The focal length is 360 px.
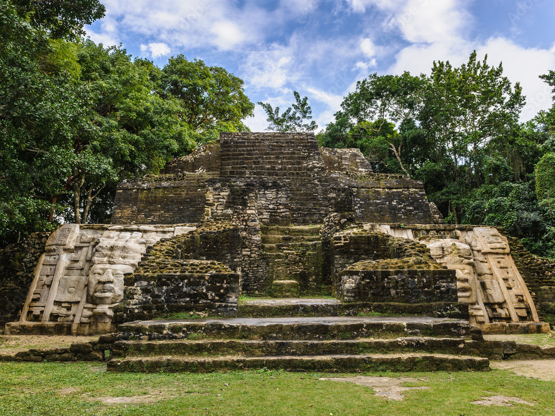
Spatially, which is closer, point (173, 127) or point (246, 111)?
point (173, 127)

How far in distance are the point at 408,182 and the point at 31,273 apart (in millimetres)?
11200

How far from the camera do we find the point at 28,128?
627cm

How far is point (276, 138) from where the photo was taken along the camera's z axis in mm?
14126

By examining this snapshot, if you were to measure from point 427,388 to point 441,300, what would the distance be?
2170mm

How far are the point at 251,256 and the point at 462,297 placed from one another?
3.89m

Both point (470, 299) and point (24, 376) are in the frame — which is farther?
point (470, 299)

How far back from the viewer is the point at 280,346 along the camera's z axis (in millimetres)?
3886

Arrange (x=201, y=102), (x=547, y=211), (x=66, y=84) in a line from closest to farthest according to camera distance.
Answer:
(x=66, y=84) < (x=547, y=211) < (x=201, y=102)

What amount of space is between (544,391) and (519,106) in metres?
20.7

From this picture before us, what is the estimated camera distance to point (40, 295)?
22.2 ft

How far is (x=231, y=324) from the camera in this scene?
4.10m

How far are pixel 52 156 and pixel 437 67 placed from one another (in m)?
20.9

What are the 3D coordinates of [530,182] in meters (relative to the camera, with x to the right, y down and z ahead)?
(10.05, -1.02, 14.63)

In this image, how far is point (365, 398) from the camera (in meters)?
2.79

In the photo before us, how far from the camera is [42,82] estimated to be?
625 cm

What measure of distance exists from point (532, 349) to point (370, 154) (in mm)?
18349

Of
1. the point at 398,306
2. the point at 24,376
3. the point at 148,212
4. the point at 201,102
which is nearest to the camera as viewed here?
the point at 24,376

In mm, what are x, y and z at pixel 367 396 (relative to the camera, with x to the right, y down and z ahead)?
(698, 1466, 2830)

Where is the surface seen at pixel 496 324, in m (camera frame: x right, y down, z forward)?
(3.86, 2.05, 6.47)

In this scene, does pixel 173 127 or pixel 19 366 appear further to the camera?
pixel 173 127

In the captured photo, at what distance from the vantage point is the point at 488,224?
15.0 meters

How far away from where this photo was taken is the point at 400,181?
12785 millimetres
